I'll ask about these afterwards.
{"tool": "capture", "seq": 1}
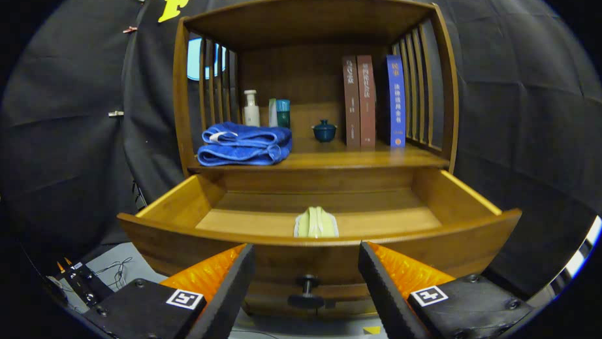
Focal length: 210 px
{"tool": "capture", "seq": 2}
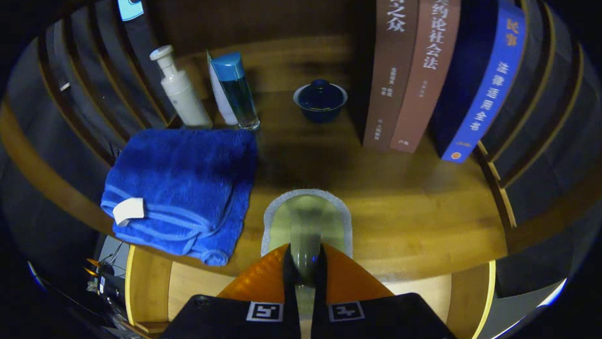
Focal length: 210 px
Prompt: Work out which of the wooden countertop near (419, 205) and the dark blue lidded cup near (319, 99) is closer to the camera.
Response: The wooden countertop is closest.

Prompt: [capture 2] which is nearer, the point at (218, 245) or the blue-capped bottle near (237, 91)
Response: The point at (218, 245), it seems.

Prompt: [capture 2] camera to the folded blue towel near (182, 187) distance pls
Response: Its depth is about 19.5 cm.

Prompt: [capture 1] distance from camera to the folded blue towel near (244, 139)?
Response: Close to 42.5 cm.

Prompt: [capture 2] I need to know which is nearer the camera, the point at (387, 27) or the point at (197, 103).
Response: The point at (387, 27) is closer to the camera.

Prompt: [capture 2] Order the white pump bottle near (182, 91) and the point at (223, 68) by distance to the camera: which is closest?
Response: The closer one is the point at (223, 68).

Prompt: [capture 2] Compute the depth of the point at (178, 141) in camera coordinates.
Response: Depth: 23.2 cm.

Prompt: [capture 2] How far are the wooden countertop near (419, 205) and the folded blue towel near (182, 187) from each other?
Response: 26.6 cm or so.

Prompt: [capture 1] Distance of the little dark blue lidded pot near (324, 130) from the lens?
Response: Roughly 58.6 cm.

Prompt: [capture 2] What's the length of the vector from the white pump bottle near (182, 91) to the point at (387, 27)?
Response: Approximately 27.7 cm.

